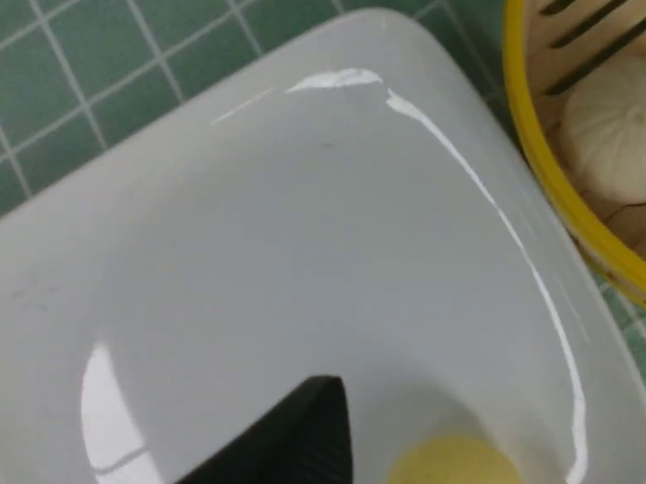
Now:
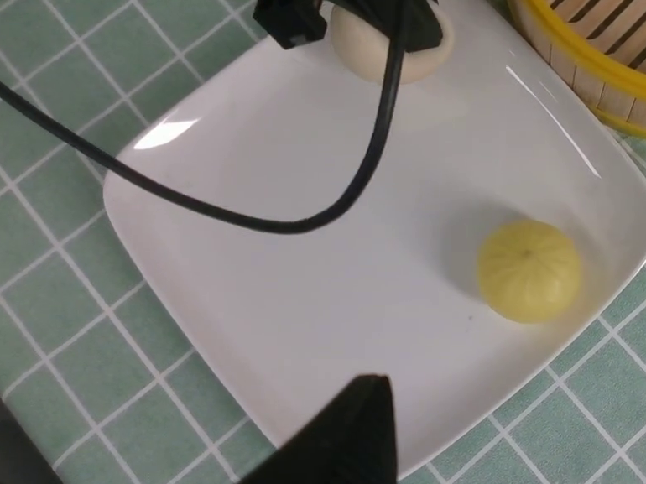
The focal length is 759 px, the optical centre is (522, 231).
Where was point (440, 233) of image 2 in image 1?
[363, 415]
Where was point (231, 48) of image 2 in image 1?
[148, 105]
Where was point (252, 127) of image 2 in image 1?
[150, 223]
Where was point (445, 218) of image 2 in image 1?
[374, 395]
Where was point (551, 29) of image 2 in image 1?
[546, 180]
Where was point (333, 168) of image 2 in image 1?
[242, 296]
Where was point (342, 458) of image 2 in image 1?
on the gripper
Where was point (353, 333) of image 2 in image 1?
out of view
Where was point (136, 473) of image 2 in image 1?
out of view
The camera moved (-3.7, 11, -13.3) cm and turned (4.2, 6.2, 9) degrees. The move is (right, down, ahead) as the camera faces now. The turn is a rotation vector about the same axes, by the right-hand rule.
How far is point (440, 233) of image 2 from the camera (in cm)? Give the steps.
Same point in image 1: (363, 415)
Lens distortion: small
Without the rotation = (363, 415) rotated by (-4.2, -6.2, -9) degrees = (308, 512)
Disparity in y = 512 - 233 = 279 px
Pixels from centre = 512 - 231 = 281 px
Depth = (focal length · move down - pixels from centre · move ahead) / disparity = (759 · 11 - 281 · (-13.3)) / 279 = (8349 - (-3737.3)) / 279 = 12086.3 / 279 = 43.3 cm
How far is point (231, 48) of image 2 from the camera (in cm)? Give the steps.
Same point in image 1: (148, 105)
Lens distortion: small
Without the rotation = (148, 105) rotated by (-4.2, -6.2, -9) degrees = (31, 225)
Disparity in x = 31 - 231 = -200 px
Pixels from centre = 31 - 522 = -491 px
Depth = (focal length · move right - pixels from centre · move ahead) / disparity = (759 · (-3.7) - (-491) · (-13.3)) / (-200) = (-2808.3 - 6530.3) / (-200) = -9338.6 / (-200) = 46.7 cm
